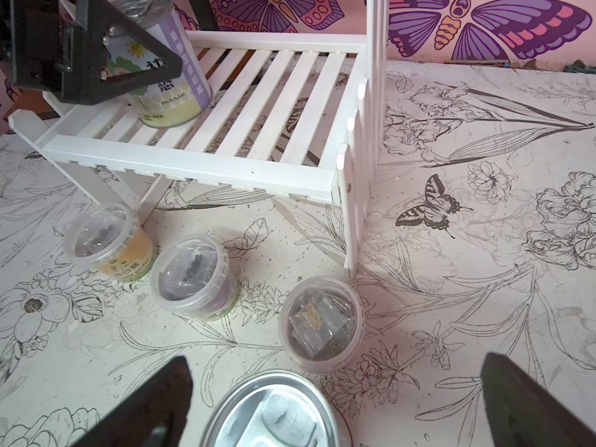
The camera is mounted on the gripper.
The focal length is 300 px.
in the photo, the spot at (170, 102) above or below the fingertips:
above
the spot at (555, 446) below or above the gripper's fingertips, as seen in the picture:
below
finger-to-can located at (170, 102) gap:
27.2 centimetres
